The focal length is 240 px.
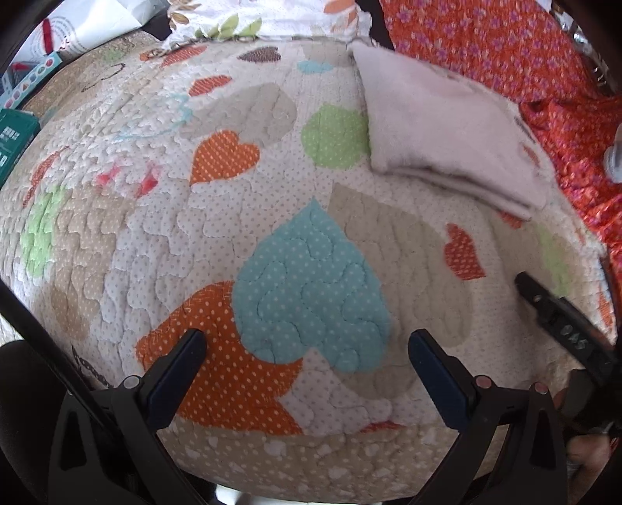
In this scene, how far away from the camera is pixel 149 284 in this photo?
118 mm

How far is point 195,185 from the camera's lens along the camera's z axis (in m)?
0.15

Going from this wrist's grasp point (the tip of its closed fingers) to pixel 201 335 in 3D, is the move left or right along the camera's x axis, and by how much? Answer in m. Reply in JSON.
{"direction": "left", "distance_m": 0.051}

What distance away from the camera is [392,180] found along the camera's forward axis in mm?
164

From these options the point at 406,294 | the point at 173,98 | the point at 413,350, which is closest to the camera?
the point at 413,350

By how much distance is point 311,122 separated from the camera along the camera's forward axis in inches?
7.38

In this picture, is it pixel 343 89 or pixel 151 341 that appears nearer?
pixel 151 341

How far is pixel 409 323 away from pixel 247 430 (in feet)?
0.35

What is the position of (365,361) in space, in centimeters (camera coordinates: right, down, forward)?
(3.0, 5.3, 11.4)

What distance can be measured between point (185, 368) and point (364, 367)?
3.42 inches

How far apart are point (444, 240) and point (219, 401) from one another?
17.2 centimetres

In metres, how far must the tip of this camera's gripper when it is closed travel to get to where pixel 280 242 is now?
0.05

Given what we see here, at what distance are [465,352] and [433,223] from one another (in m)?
0.09

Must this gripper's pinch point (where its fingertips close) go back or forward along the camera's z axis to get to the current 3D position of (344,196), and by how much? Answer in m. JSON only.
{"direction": "forward", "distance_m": 0.022}

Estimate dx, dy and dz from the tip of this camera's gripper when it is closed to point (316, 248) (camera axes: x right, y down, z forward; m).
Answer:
(0.005, -0.042, 0.005)

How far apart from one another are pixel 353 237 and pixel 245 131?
13.3 centimetres

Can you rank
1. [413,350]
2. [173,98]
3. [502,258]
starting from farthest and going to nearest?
[173,98] > [502,258] > [413,350]

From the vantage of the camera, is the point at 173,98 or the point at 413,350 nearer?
the point at 413,350

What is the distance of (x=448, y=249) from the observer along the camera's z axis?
145 mm

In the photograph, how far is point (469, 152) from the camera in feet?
0.51

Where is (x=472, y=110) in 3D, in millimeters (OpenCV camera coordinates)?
(179, -162, 174)

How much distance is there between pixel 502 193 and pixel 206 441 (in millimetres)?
295

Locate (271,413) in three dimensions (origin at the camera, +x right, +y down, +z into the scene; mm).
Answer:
(-19, 79, 104)

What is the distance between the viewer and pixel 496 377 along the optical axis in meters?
0.11

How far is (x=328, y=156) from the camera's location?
0.17 m

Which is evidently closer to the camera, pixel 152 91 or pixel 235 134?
pixel 235 134
